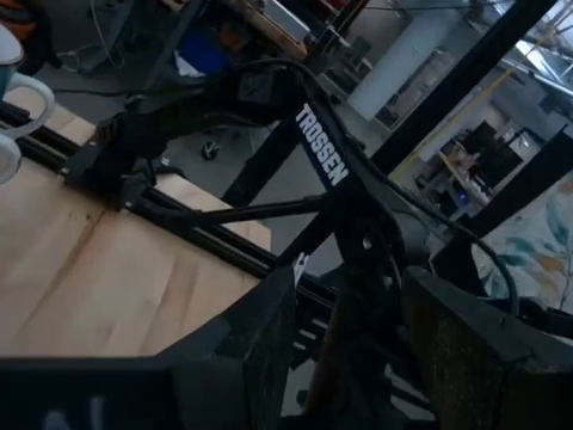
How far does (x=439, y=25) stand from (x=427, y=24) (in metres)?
0.164

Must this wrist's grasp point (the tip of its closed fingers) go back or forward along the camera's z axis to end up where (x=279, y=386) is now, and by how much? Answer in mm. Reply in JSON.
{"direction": "back", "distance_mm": 22}

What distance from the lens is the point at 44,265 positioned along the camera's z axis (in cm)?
53.2

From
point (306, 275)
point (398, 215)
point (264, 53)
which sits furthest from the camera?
point (264, 53)

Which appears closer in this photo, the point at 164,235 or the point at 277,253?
the point at 164,235

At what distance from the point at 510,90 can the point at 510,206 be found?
9.985ft

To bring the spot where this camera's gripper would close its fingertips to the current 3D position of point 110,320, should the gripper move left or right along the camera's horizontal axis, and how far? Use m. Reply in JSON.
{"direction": "left", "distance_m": 0.253}

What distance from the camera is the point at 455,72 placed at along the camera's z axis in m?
0.563

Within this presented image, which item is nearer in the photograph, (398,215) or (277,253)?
(398,215)

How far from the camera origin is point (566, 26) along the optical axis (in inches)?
164.28

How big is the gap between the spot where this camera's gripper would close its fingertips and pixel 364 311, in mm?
207

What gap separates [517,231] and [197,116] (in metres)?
2.722

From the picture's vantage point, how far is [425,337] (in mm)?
86

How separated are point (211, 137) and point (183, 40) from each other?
728mm

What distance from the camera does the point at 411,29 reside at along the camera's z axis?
493.0 cm

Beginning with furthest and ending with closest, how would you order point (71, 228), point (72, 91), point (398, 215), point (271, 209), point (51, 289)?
point (72, 91) > point (271, 209) > point (71, 228) > point (51, 289) > point (398, 215)

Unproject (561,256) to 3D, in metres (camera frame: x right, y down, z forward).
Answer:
(1.718, 0.257, 2.262)

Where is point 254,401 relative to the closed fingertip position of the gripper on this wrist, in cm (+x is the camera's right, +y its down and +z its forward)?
(-2.4, 1.1, -4.4)

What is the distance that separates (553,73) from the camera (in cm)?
463.7

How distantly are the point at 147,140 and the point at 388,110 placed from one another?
209.71 inches

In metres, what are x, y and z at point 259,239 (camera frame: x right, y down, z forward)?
(-0.059, 0.055, 0.883)

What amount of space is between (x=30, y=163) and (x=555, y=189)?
2.936m

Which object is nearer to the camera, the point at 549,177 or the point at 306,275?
the point at 306,275

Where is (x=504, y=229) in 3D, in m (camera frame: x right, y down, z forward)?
(1.580, 0.108, 2.671)

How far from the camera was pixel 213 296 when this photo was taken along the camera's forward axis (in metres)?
0.677

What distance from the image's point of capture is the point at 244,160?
10.439 ft

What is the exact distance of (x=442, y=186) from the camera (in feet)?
17.684
